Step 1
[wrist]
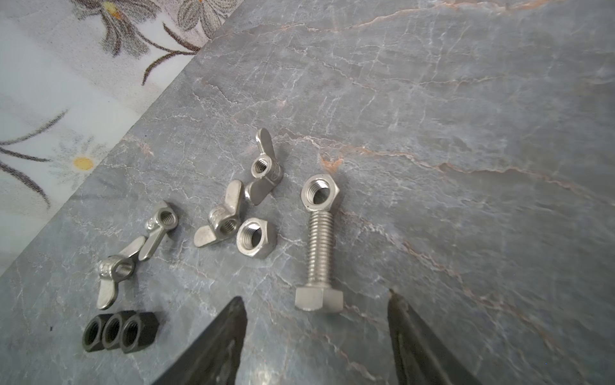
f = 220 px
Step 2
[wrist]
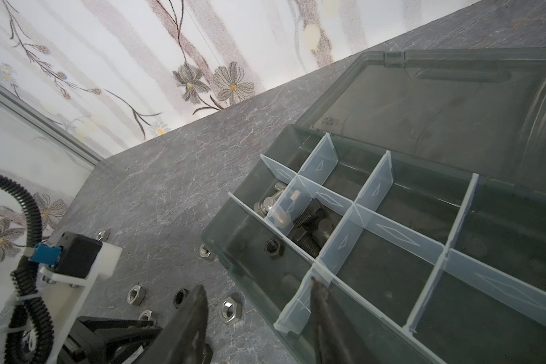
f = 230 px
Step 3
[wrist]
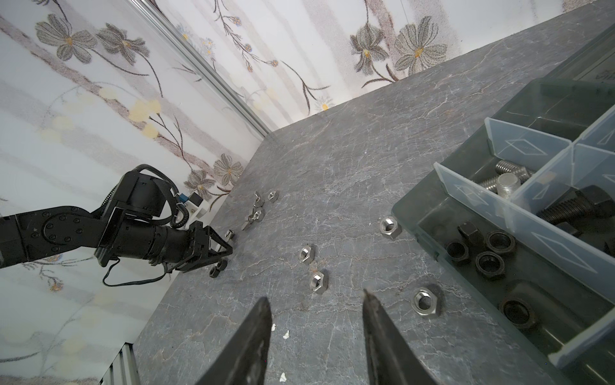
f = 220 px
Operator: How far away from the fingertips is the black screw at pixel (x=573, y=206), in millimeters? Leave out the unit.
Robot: 222
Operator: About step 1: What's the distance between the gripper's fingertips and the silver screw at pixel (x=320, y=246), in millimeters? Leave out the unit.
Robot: 33
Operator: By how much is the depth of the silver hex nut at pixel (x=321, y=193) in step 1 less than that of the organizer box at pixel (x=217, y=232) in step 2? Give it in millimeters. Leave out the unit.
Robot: 166
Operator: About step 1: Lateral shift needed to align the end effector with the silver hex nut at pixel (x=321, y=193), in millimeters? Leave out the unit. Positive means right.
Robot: 5
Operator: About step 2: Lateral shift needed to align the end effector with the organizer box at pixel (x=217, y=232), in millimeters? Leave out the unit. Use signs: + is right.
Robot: -50
